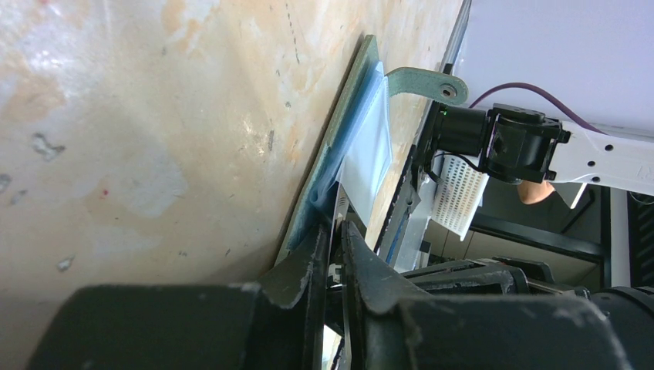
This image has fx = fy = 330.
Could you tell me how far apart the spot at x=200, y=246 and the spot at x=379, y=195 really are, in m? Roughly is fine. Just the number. 0.20
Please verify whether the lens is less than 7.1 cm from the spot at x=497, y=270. no
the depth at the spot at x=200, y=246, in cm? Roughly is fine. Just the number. 8
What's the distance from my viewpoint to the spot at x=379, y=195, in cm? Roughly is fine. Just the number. 27
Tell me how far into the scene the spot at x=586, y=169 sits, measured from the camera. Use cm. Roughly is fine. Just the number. 36
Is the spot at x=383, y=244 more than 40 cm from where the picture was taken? no
